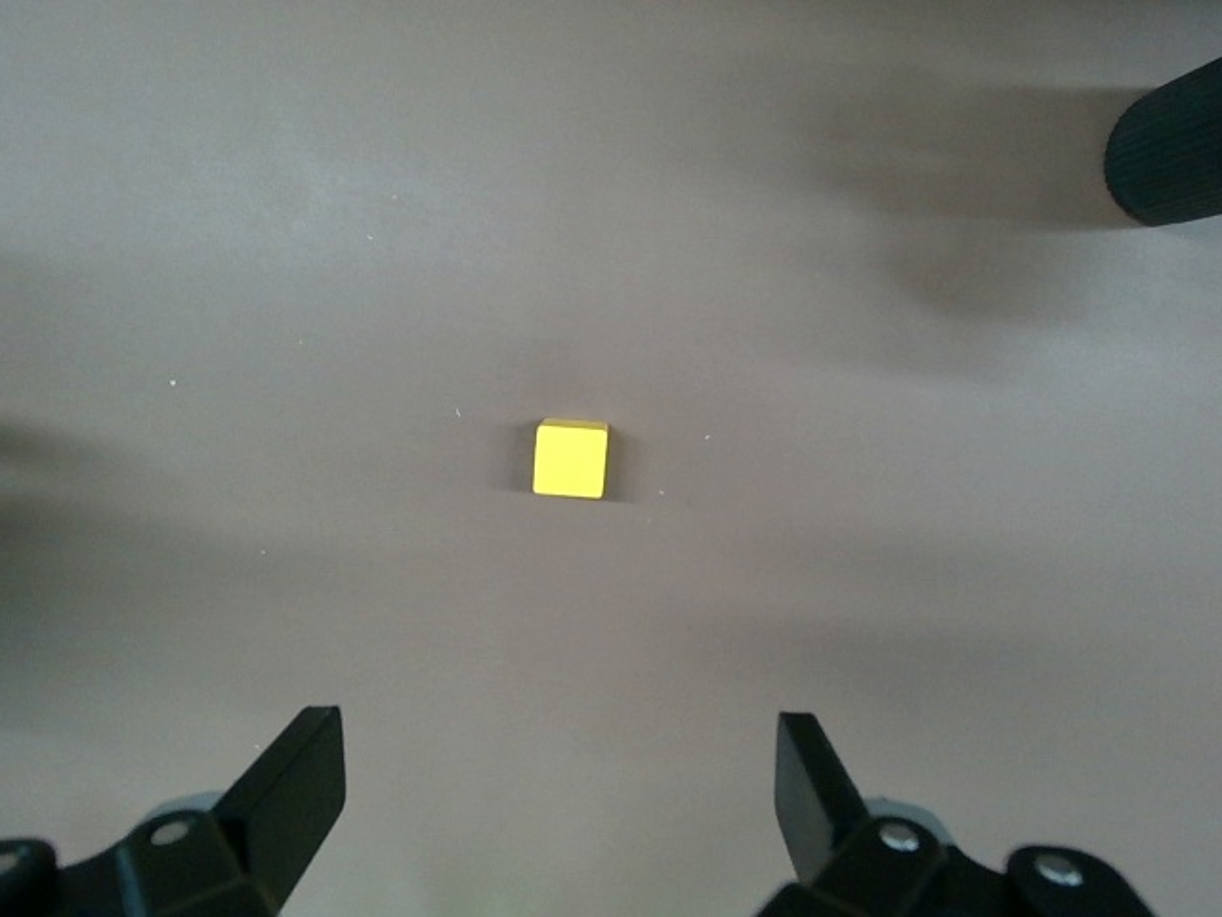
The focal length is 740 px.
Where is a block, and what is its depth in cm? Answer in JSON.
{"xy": [571, 463], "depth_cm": 52.4}
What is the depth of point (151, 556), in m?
0.588
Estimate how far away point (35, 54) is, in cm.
52.8
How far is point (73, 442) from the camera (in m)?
0.573
